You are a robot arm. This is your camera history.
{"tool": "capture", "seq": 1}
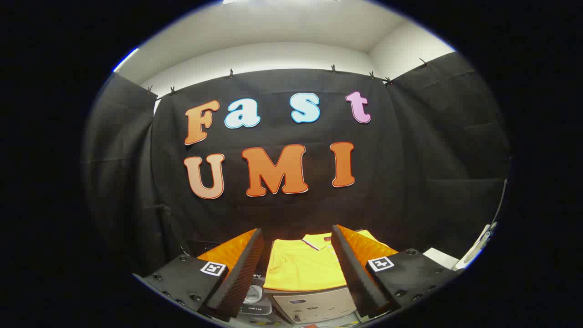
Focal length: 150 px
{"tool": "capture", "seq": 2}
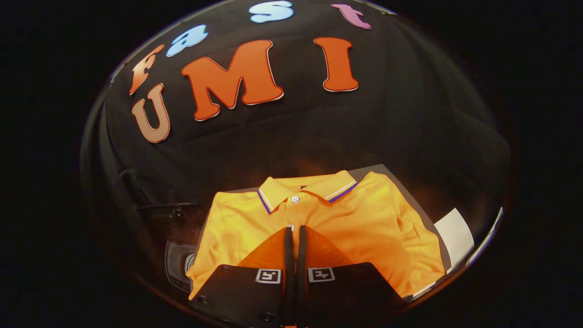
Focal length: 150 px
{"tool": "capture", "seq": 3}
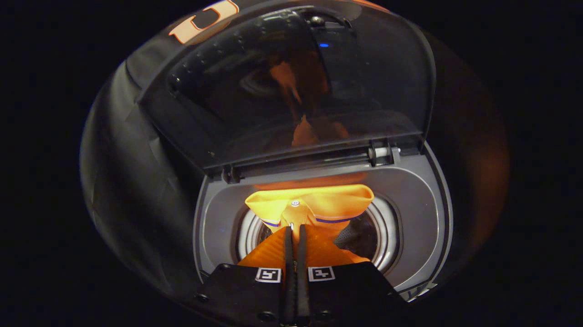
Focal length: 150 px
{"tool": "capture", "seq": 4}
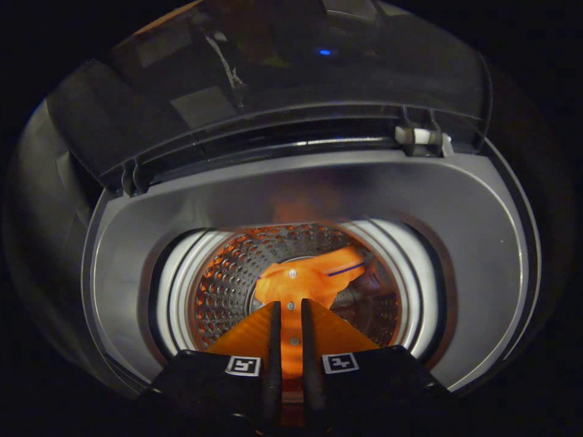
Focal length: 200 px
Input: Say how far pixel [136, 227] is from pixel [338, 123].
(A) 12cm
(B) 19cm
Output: (B)
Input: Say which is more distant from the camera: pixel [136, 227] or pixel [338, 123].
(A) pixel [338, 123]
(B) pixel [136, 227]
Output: (B)
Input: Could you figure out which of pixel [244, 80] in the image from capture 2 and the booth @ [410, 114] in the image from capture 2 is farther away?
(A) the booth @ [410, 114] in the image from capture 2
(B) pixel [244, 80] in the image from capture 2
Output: (A)
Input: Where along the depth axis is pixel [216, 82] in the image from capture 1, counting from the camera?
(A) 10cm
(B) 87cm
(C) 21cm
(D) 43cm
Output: (B)
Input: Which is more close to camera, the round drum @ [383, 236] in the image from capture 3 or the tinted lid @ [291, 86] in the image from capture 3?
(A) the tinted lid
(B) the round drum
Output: (A)
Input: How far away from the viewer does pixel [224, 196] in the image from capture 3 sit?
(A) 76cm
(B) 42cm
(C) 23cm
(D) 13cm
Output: (C)
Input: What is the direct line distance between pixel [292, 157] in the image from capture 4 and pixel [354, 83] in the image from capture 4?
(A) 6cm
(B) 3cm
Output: (A)
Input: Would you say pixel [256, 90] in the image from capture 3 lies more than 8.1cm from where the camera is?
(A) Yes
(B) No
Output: (A)
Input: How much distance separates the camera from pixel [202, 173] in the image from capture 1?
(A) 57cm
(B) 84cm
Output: (B)
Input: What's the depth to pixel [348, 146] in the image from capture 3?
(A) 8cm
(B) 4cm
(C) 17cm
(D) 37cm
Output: (C)
